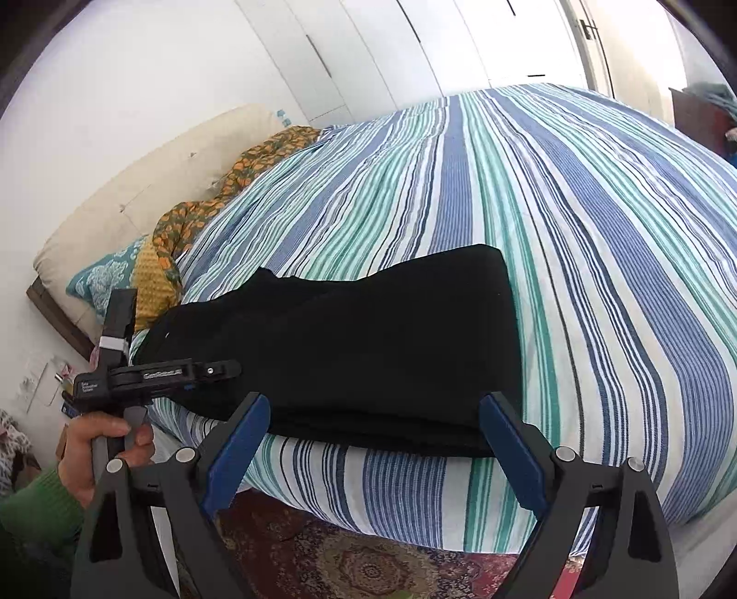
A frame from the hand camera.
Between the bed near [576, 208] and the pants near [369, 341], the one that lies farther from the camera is the bed.
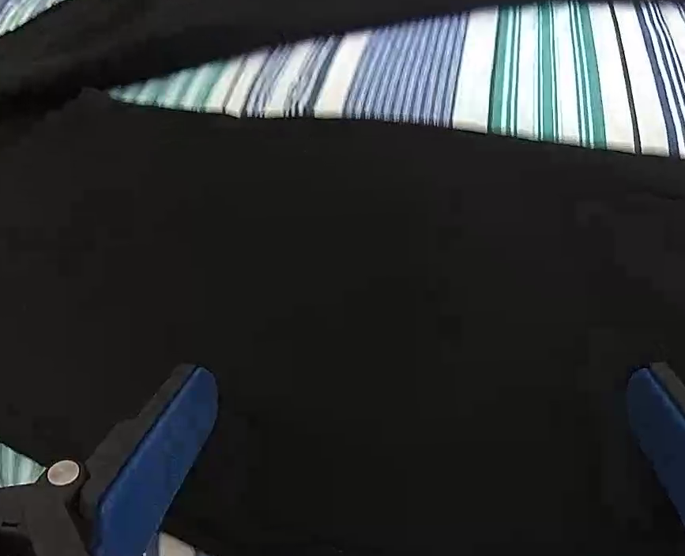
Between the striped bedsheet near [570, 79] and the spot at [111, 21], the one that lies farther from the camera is the spot at [111, 21].
